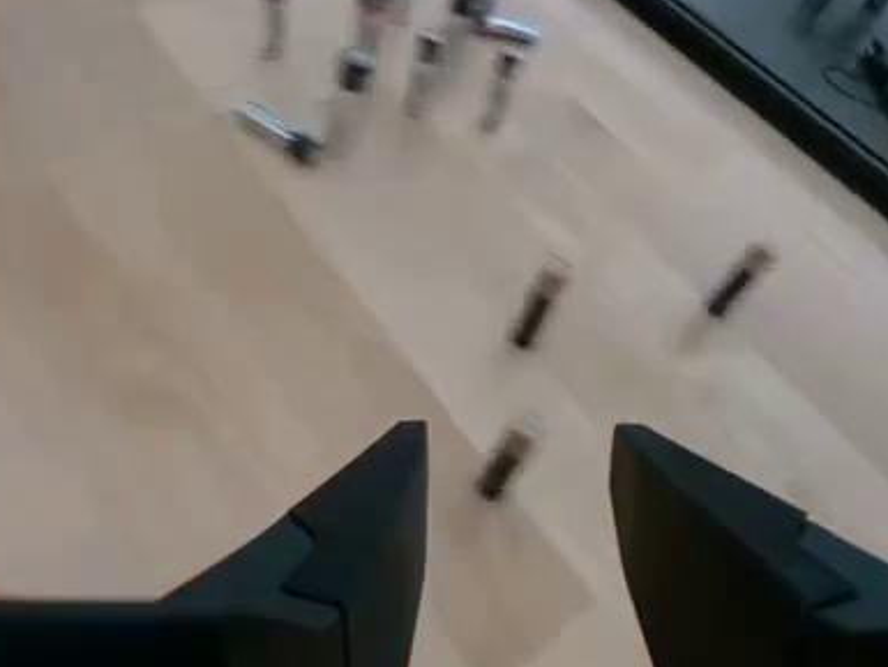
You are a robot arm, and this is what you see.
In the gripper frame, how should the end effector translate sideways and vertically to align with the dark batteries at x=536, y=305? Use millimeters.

The gripper should go 19 mm right and 39 mm down.

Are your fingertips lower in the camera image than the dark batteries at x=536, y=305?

Yes.

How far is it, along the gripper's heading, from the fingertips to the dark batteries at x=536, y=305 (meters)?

Still 0.16 m.

